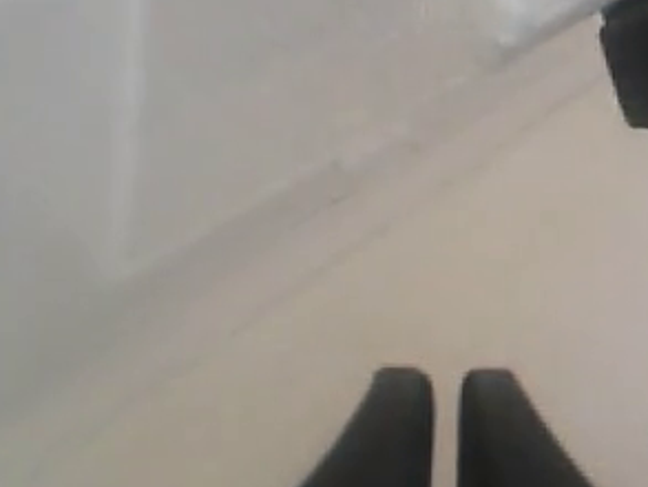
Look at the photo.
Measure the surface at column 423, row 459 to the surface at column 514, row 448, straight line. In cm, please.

0.8 centimeters

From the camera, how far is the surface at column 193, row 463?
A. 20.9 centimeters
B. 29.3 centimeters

B

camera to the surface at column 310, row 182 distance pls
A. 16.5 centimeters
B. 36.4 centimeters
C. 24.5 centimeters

B

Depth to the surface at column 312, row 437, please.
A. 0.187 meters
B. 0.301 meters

B

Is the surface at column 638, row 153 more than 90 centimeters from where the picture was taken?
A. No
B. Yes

A

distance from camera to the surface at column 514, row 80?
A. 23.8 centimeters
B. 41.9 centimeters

B

